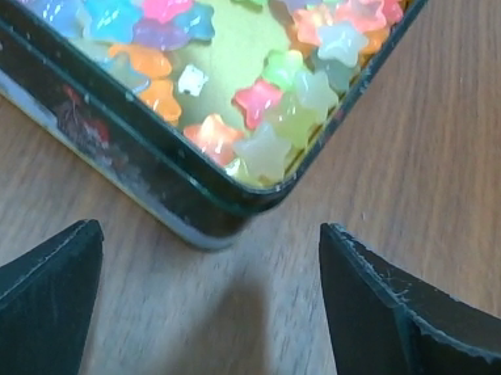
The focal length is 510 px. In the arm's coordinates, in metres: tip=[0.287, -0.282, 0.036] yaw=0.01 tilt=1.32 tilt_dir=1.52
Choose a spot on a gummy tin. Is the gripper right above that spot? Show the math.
Gummy tin: pixel (192, 16)
Where the gripper would land: (211, 235)
Error right in the picture ≈ -0.006 m
Error up in the picture ≈ 0.093 m
Picture right, in the arm's axes = (cos(yaw), sin(yaw)) = (cos(0.01), sin(0.01)) = (1.000, 0.010)
Picture up, in the arm's axes = (-sin(yaw), cos(yaw)) = (-0.010, 1.000)
Move = error right · picture right + error up · picture up = -0.006 · (1.000, 0.010) + 0.093 · (-0.010, 1.000) = (-0.007, 0.093) m
Goal = tip + move = (0.287, -0.282) + (-0.007, 0.093) = (0.280, -0.189) m
Length of the move = √((-0.007)² + 0.093²) = 0.093 m
Lined up (within 0.02 m)? 0.093 ≥ 0.02, so no
